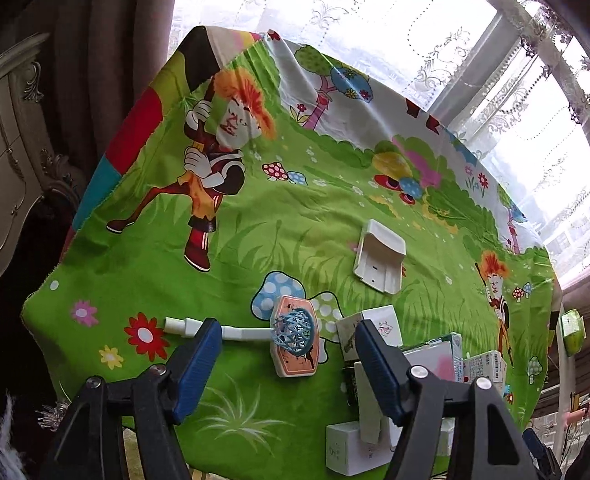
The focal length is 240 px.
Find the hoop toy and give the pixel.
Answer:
(294,336)

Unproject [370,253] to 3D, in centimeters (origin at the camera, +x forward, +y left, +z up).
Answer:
(28.3, -9.1, -1.6)

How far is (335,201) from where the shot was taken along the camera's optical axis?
1.053 feet

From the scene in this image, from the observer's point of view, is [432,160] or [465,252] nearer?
[465,252]

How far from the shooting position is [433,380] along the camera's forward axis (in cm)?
6.3

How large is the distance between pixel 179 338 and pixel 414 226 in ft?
1.23

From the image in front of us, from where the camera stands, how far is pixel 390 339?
18.3cm

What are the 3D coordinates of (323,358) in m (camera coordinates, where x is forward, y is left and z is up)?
(0.196, -0.026, -0.105)

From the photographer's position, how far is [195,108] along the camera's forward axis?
0.21 m

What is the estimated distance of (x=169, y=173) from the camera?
21.5 centimetres

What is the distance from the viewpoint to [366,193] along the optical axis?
1.197 ft

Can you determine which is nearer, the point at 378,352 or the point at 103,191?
the point at 378,352

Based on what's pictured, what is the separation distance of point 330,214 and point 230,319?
0.18 m

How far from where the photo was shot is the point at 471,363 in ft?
0.68

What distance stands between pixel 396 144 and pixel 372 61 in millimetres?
196

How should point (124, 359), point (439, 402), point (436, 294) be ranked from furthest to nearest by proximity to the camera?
point (436, 294) → point (124, 359) → point (439, 402)

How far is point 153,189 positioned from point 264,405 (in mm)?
213

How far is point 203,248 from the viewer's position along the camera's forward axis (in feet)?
0.65
